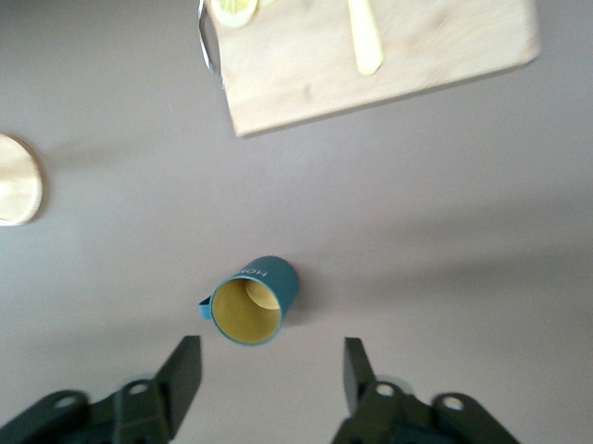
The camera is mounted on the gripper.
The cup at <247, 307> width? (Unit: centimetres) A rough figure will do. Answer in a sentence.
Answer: The cup at <247, 307> is approximately 11 centimetres in width.
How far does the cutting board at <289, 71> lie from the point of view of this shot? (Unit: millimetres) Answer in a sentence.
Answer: The depth of the cutting board at <289, 71> is 413 millimetres.
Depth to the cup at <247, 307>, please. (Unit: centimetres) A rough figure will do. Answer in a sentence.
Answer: From where the picture was taken, the cup at <247, 307> is about 45 centimetres away.
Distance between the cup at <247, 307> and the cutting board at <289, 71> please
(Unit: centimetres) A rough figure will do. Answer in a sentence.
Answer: Going straight from the cup at <247, 307> to the cutting board at <289, 71> covers 29 centimetres.
